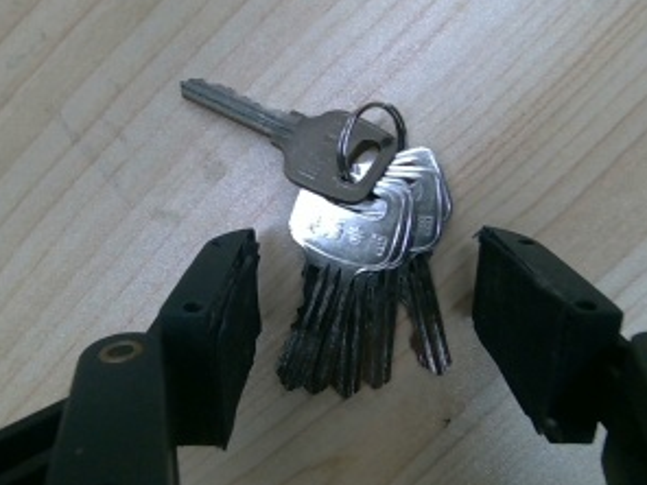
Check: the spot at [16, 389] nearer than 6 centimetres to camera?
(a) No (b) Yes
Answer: a
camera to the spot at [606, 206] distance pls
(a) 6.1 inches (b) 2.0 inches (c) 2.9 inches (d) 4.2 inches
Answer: d
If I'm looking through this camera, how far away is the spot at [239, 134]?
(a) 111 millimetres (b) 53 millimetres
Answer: a
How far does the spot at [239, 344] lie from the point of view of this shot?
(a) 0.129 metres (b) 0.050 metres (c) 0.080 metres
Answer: c
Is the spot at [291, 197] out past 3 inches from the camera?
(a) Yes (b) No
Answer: a
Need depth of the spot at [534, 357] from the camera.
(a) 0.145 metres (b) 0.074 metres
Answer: b
